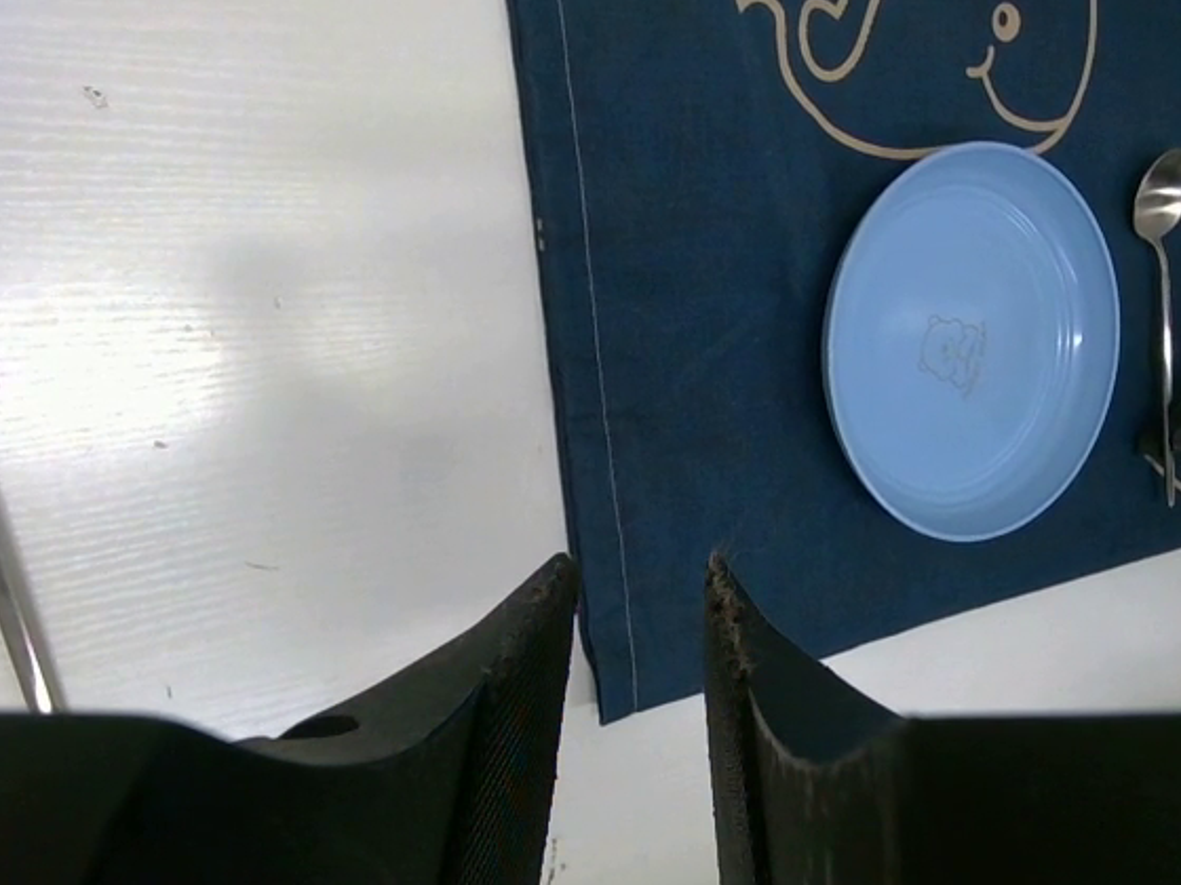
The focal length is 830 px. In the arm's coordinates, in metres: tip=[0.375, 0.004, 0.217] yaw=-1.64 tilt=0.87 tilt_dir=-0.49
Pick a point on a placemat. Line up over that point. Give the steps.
Placemat: pixel (720, 110)
Going straight down, the gripper lands at: (433, 462)
Offset right in the image ≈ 0.125 m
Offset up in the image ≈ 0.153 m
Image right, in the arm's axes = (cos(yaw), sin(yaw)) = (cos(-1.64), sin(-1.64)) = (-0.069, -0.998)
Image up, in the arm's axes = (-sin(yaw), cos(yaw)) = (0.998, -0.069)
Move = offset right × image right + offset up × image up = 0.125 × (-0.069, -0.998) + 0.153 × (0.998, -0.069) = (0.144, -0.135) m
Goal = tip + move = (0.375, 0.004) + (0.144, -0.135) = (0.519, -0.131) m
Length of the move = √(0.144² + (-0.135)²) = 0.197 m
Lined up already (within 0.02 m)? 0.197 ≥ 0.02, so no
